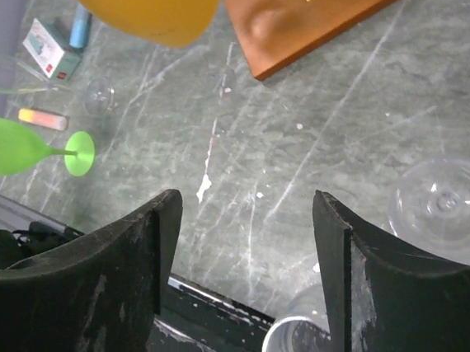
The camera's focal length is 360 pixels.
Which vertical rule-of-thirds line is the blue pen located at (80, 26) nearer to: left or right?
Left.
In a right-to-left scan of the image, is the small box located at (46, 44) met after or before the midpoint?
After.
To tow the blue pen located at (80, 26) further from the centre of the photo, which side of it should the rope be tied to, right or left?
Left.
